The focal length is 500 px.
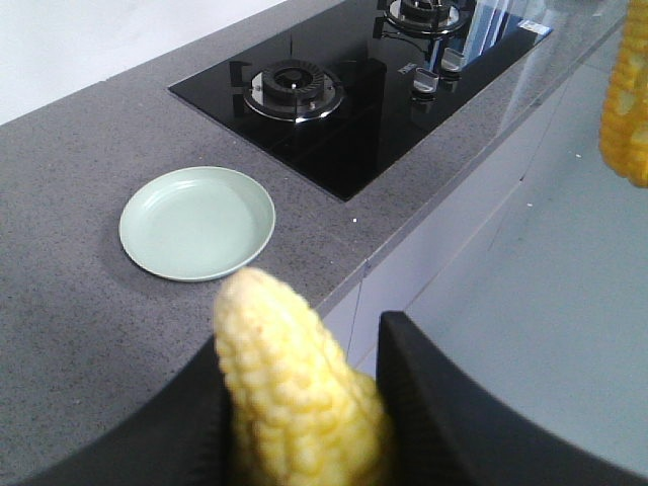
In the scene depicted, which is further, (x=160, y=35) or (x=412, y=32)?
(x=412, y=32)

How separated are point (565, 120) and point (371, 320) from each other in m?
0.903

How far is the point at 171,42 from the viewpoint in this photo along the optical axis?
3.196 ft

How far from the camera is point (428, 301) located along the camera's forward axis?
1202mm

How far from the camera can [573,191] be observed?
79.12 inches

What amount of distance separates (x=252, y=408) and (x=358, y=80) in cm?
90.5

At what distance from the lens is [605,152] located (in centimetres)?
21.4

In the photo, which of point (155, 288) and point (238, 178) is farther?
point (238, 178)

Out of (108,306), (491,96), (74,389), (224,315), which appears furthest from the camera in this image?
(491,96)

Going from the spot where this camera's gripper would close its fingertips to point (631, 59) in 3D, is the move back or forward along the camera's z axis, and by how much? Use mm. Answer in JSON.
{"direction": "forward", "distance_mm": 68}

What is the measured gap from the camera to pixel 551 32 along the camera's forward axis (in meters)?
1.097

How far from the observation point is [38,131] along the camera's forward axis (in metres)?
0.797

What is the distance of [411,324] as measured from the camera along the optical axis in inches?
4.15

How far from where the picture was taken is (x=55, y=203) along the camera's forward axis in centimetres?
69.3

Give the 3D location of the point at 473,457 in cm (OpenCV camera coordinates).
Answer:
(2.0, 3.0, 6.3)

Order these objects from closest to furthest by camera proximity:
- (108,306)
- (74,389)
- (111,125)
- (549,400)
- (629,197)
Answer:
(74,389) < (108,306) < (111,125) < (549,400) < (629,197)

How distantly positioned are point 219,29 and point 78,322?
0.706 m

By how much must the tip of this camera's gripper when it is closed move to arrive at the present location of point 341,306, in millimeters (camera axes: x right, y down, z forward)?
(38, 85, 552)

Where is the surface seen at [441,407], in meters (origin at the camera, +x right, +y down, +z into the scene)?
(0.020, 0.029, 0.077)

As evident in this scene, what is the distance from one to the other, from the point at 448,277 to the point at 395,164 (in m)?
0.557

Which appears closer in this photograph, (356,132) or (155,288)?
(155,288)

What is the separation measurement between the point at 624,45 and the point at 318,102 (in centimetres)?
67.1

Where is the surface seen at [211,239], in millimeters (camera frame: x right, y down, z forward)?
(-133, 25, 656)

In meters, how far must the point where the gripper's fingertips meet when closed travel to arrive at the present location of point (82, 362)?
0.499

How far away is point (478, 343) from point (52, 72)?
131.3cm

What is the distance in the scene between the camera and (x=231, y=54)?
98.4 cm

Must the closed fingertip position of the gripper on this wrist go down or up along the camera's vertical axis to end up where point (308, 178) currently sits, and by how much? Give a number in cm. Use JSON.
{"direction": "up", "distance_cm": 9.3}
